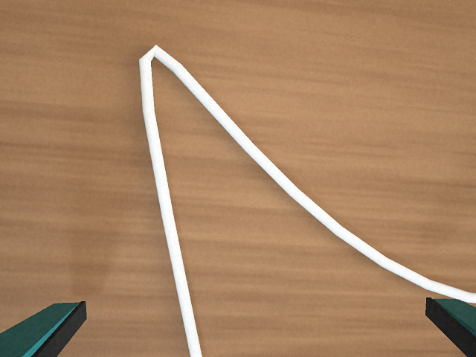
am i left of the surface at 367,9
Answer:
yes
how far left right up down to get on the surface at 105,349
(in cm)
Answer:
left by 4.5, down by 1.5
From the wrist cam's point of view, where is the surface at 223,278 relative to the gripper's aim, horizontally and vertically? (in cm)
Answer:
left by 0.9, up by 0.4
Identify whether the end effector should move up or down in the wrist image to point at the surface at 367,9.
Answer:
up
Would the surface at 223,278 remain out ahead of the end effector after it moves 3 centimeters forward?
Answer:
no
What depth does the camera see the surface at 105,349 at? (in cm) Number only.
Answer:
11.4
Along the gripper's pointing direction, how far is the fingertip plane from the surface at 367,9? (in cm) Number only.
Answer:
2.7
